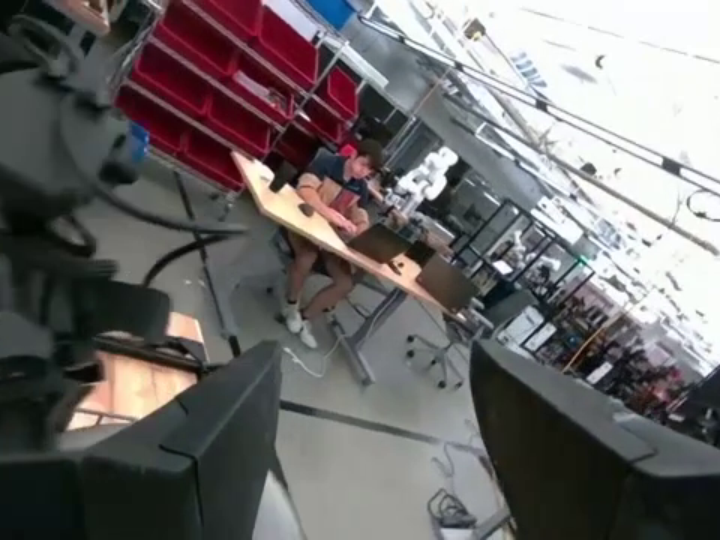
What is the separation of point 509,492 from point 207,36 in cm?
381.1

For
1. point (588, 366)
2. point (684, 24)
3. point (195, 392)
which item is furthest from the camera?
point (588, 366)

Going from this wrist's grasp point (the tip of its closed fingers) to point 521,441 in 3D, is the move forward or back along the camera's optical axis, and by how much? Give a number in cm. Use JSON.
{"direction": "back", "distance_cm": 2.6}

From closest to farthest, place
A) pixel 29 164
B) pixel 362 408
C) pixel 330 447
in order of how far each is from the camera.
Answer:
pixel 29 164, pixel 330 447, pixel 362 408

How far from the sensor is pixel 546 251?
5235 mm

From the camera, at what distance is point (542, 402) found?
77 mm

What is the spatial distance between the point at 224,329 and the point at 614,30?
3.946m

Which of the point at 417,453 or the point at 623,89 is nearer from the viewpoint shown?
the point at 417,453

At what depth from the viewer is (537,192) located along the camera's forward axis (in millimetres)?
5303

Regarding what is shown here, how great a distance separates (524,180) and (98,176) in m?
5.511

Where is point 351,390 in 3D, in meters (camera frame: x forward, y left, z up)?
(3.144, 0.059, -0.779)

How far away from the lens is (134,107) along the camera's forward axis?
3264mm

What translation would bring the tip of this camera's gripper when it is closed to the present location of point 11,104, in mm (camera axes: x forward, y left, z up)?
(119, 176, 101)

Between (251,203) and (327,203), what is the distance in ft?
5.299

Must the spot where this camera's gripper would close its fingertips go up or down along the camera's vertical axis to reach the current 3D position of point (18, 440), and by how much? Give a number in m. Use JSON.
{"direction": "down", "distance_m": 0.077}

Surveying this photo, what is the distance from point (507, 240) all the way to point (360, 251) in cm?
288.6

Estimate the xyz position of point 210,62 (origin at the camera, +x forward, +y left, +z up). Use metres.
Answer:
(3.348, 1.053, 1.463)

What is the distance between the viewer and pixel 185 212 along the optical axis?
136.62 inches

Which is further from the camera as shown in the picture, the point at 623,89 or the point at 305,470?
the point at 623,89

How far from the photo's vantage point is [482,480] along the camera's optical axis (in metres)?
3.373

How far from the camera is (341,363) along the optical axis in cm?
333.5

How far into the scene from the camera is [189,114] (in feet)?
11.141

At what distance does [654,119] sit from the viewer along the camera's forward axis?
426.1 centimetres

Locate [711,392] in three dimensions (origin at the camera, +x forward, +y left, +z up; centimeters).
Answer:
(349.0, -240.9, -84.0)

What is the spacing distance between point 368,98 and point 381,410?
344.4 cm

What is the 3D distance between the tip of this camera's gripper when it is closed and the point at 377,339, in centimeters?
406.9
